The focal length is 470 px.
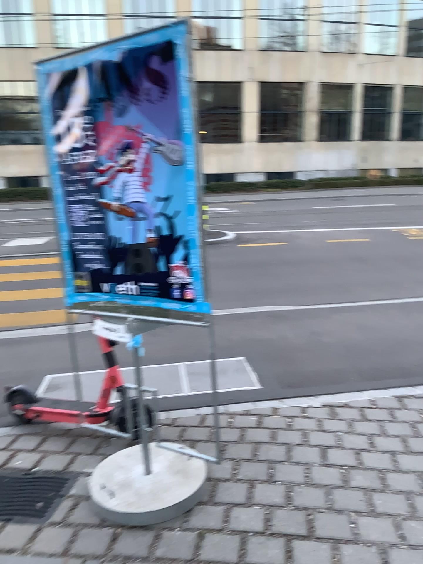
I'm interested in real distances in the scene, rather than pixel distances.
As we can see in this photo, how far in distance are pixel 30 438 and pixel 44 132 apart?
1979 mm

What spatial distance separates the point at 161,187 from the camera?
2.08m

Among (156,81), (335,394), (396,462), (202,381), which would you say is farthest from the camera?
(202,381)

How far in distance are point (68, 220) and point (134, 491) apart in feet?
4.67

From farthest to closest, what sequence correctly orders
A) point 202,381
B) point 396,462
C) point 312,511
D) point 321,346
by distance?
point 321,346
point 202,381
point 396,462
point 312,511

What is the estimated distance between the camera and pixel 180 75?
1936mm

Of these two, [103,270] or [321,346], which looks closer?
[103,270]

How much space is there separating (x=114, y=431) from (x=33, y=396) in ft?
2.69

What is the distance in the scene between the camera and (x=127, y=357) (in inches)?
175

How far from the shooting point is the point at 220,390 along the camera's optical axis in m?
3.69

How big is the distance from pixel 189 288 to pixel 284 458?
4.13 feet

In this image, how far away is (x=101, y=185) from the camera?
225 centimetres

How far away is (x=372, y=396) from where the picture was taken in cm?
348

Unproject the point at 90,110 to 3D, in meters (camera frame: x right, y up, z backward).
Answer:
(-0.57, 0.78, -2.20)

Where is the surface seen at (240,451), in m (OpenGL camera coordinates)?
(0.18, -1.05, -2.80)

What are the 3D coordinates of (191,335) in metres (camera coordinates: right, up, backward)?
(-0.19, -0.59, -4.63)

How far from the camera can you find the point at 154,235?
7.07 feet

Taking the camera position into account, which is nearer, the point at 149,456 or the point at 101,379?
the point at 149,456

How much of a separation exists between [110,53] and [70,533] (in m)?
2.23

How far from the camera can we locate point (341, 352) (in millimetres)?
4355

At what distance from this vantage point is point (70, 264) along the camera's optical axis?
2.47 metres

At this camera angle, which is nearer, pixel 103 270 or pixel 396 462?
pixel 103 270

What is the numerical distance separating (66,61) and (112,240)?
2.86 ft
